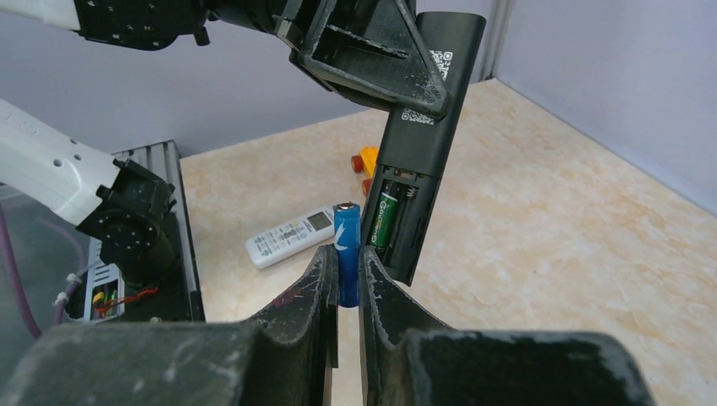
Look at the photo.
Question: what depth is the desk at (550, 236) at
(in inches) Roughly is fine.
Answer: 20 inches.

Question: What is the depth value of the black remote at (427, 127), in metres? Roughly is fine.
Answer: 0.20 metres.

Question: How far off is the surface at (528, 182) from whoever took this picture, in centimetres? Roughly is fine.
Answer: 59 centimetres.

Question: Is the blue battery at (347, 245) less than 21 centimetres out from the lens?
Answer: Yes.

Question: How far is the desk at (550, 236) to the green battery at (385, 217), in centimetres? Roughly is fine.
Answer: 40 centimetres.

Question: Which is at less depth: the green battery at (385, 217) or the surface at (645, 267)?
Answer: The green battery at (385, 217).

